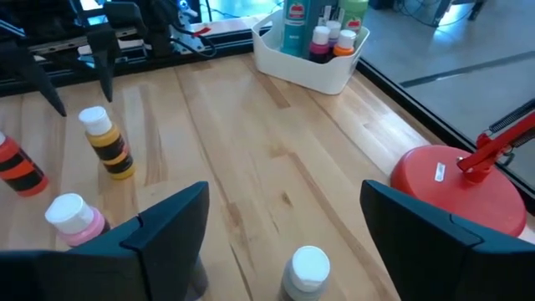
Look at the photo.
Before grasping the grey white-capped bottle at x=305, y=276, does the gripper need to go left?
No.
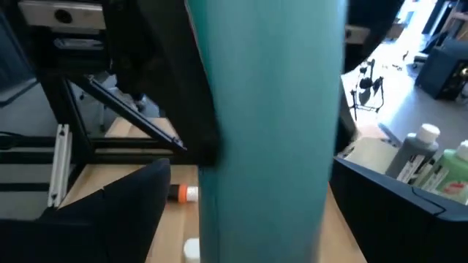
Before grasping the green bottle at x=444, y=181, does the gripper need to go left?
No.
